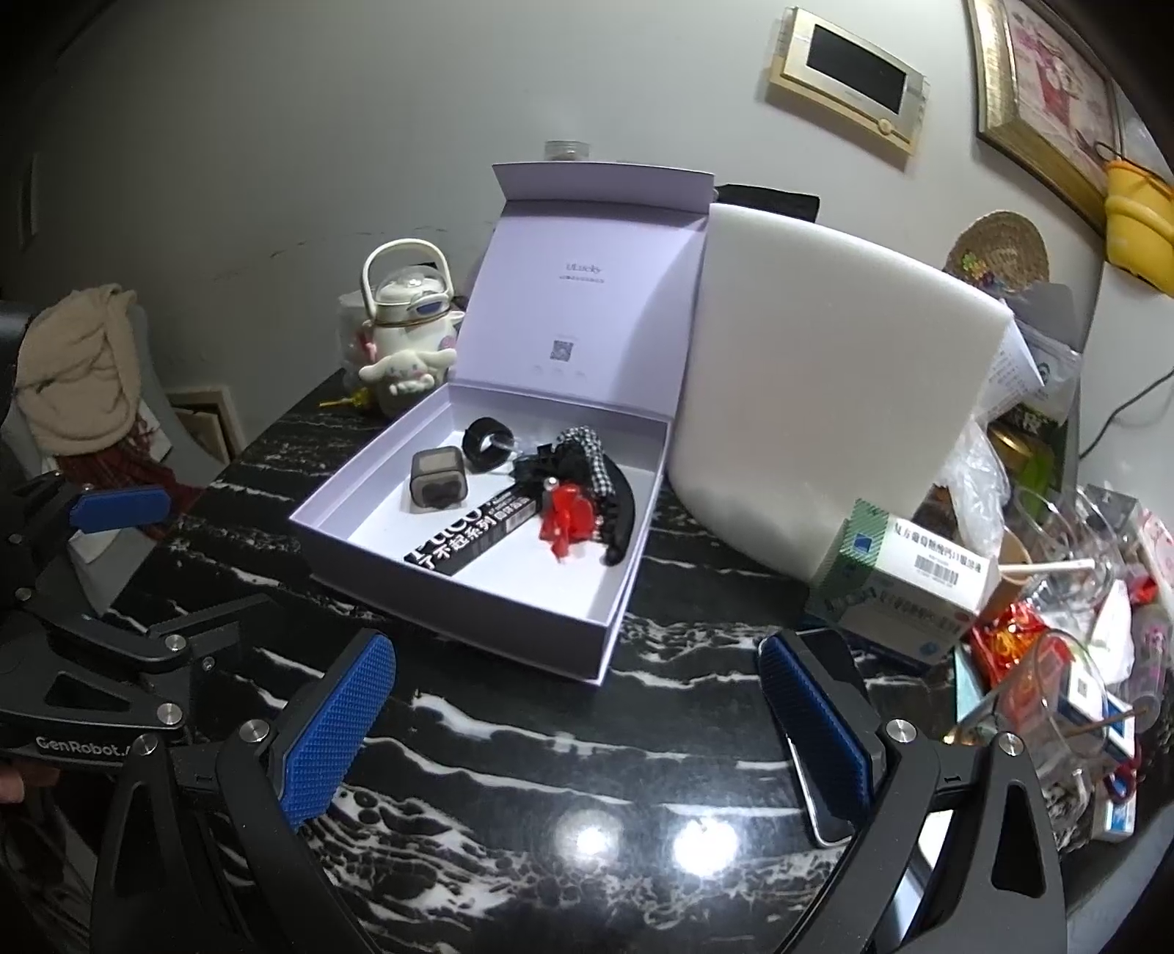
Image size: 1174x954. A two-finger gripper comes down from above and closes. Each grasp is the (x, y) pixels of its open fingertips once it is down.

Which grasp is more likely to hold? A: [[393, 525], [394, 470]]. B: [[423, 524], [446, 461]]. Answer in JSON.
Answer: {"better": "B", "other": "misses"}

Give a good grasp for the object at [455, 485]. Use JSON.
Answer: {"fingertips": [[404, 492], [478, 485]]}

